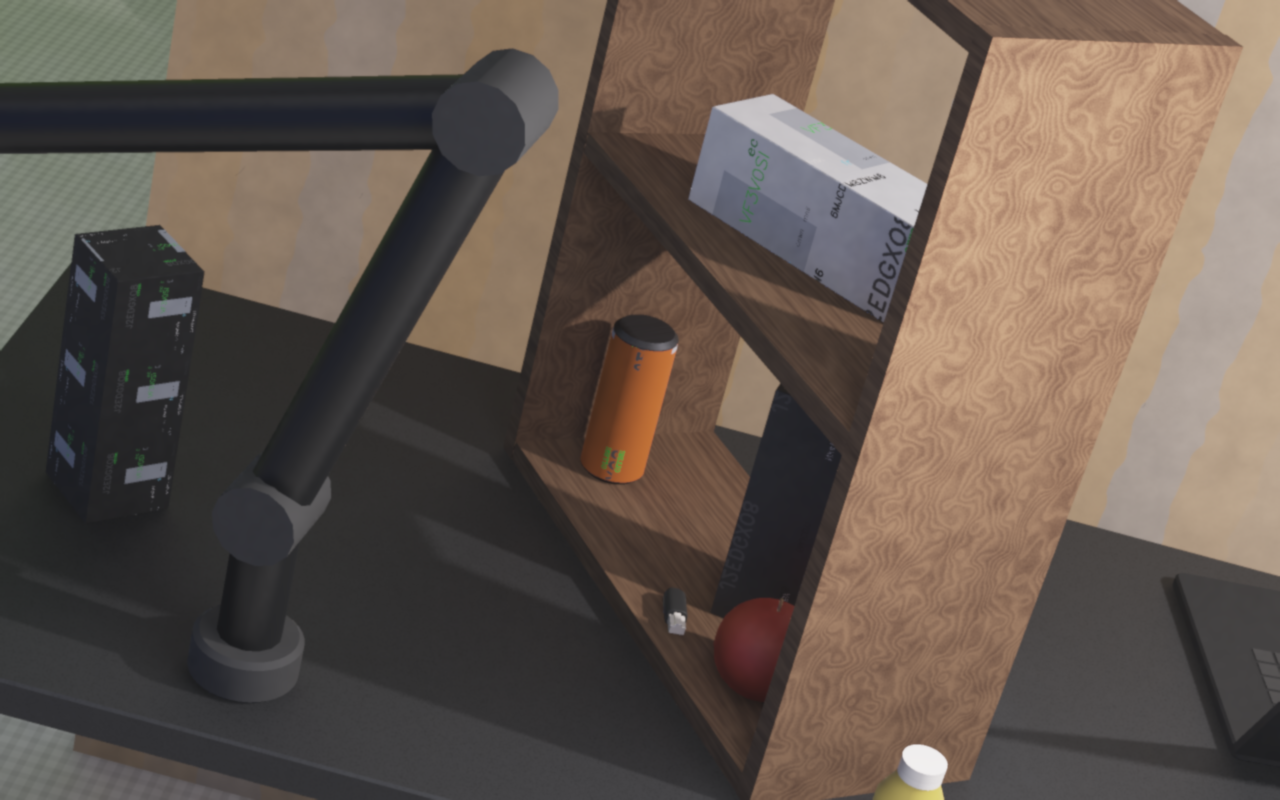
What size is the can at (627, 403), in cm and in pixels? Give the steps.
Physical span ≈ 14.0 cm
Opposite edges: (608, 482), (650, 316)
Span in the image = sqrt((650 - 608)^2 + (482 - 316)^2) = 171 px
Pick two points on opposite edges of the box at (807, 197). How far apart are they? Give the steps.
Physical span ≈ 9.9 cm
Opposite edges: (775, 253), (844, 136)
Span in the image = sqrt((844 - 775)^2 + (253 - 136)^2) = 136 px
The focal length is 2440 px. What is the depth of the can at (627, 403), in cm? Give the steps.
Depth = focal length * physical span / span in the image = 2440 * 14.0 / 171 = 199.8 cm
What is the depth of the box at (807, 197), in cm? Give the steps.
Depth = focal length * physical span / span in the image = 2440 * 9.9 / 136 = 177.6 cm
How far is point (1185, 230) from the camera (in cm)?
227.0
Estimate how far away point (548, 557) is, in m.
1.898
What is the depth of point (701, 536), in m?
1.940
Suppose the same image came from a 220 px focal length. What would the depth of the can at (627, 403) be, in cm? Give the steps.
Depth = focal length * physical span / span in the image = 220 * 14.0 / 171 = 18.0 cm
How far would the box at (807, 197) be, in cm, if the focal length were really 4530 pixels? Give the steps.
Depth = focal length * physical span / span in the image = 4530 * 9.9 / 136 = 329.8 cm
